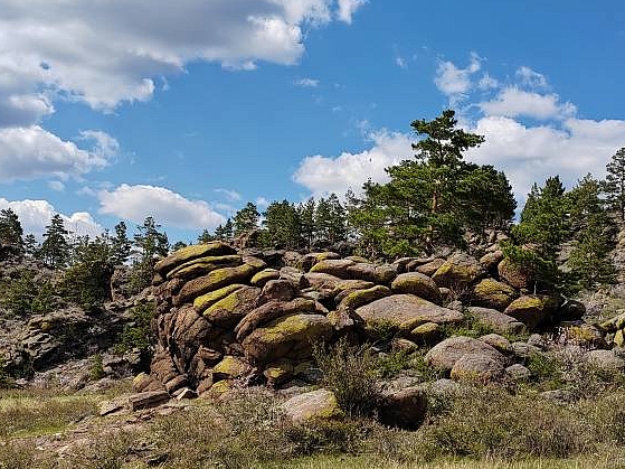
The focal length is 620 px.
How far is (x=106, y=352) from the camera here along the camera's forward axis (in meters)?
61.4

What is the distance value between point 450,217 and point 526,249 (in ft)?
26.2

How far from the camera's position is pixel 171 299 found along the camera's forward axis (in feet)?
106

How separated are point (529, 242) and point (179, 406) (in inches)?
855

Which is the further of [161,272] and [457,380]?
[161,272]

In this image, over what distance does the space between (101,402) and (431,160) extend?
25.0 metres

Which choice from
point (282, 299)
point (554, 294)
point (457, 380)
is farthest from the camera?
point (554, 294)

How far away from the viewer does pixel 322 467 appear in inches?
570

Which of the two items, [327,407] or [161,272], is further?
[161,272]

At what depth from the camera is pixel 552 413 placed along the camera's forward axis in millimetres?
16766

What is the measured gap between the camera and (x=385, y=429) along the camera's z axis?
16.9 metres

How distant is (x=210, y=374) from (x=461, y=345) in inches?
421

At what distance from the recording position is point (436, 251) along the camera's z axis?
42.8 m

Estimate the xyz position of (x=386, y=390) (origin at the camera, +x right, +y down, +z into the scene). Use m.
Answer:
(2.33, 4.81, 19.30)

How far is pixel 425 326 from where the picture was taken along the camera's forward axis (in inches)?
1046

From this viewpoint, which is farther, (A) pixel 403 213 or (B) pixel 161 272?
(A) pixel 403 213

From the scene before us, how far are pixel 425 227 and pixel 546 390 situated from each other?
19971 mm

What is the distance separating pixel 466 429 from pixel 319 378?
9507mm

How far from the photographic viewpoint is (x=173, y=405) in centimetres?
2527

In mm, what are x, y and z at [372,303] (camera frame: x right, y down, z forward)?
(2858, 3205, 28700)

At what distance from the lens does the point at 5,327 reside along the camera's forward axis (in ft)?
247

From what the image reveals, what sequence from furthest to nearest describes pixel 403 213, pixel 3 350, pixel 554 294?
pixel 3 350 → pixel 403 213 → pixel 554 294

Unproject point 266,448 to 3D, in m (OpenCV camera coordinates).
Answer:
(-1.07, 5.22, 15.58)
